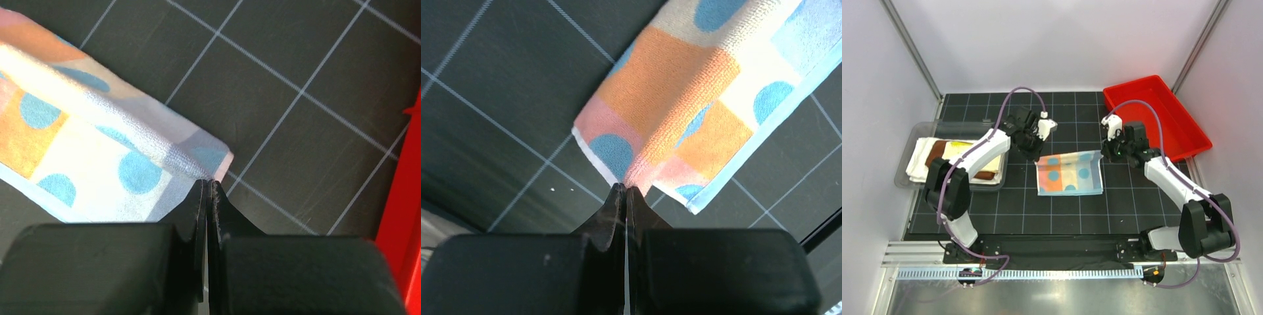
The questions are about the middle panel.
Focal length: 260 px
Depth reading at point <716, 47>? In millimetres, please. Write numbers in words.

One hundred thirty-five millimetres.

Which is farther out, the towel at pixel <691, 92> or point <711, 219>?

Point <711, 219>.

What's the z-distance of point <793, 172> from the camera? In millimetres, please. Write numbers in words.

Two hundred seventy-five millimetres.

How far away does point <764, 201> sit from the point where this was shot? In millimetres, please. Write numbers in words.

Two hundred eighty-three millimetres.

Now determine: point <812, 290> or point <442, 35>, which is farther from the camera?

Point <442, 35>.

